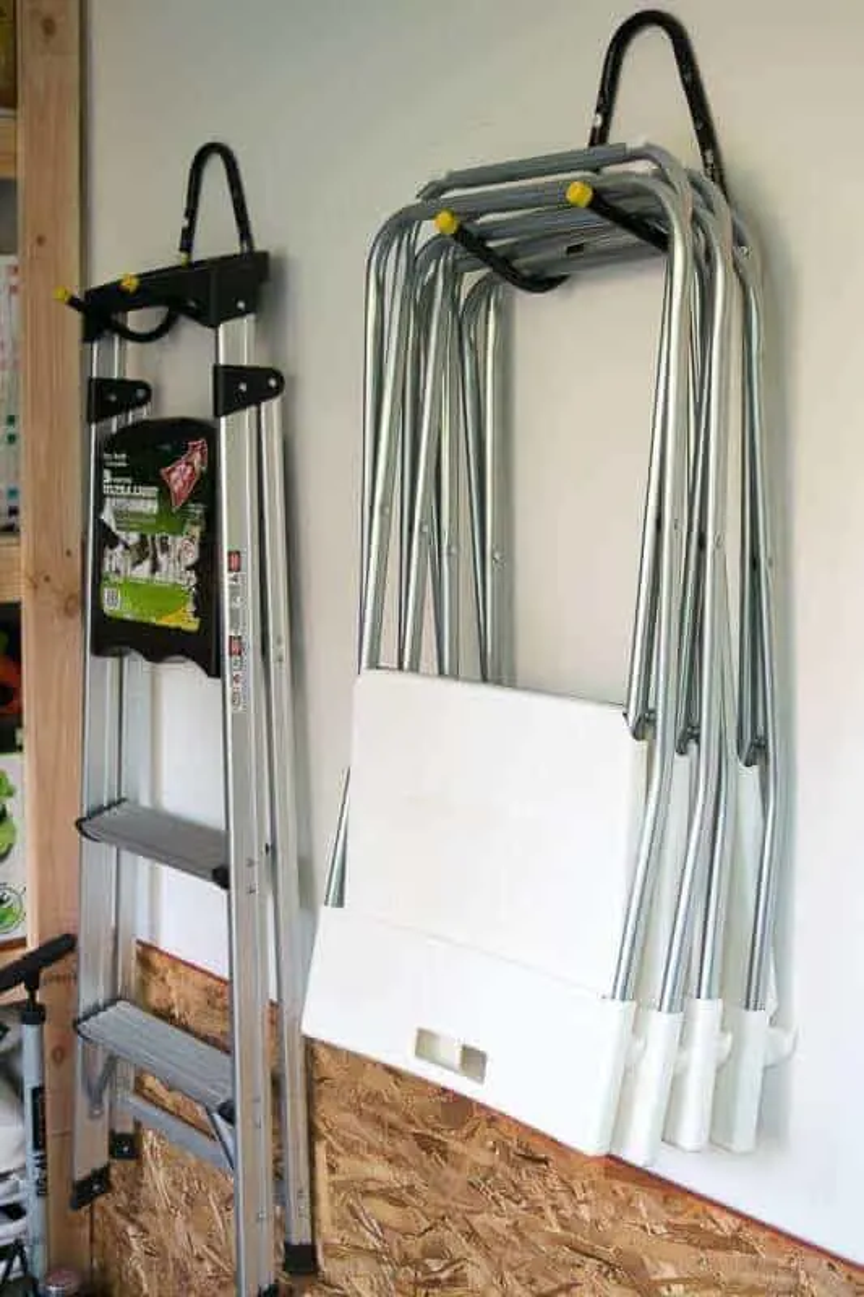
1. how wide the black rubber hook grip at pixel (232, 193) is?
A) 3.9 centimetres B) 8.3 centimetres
B) 8.3 centimetres
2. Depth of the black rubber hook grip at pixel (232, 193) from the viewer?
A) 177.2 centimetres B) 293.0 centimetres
B) 293.0 centimetres
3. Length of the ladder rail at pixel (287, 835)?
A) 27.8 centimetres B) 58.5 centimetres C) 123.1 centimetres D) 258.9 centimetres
C) 123.1 centimetres
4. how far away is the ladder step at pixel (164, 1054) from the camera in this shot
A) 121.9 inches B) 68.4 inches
A) 121.9 inches
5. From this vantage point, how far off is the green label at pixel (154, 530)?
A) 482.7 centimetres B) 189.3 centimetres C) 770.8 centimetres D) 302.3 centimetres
D) 302.3 centimetres
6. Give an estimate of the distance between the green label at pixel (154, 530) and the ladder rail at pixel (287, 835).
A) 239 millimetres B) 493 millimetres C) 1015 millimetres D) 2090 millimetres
B) 493 millimetres
